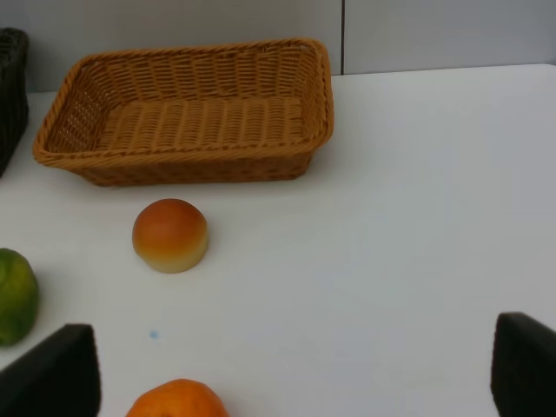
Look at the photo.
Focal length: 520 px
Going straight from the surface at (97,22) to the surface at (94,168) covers 8.3 in.
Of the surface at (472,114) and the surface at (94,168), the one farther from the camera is the surface at (472,114).
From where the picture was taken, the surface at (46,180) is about 23.0 in away.
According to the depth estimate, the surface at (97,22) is 24.5 in from the camera.
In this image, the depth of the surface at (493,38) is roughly 24.7 in.
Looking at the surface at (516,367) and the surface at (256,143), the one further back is the surface at (256,143).
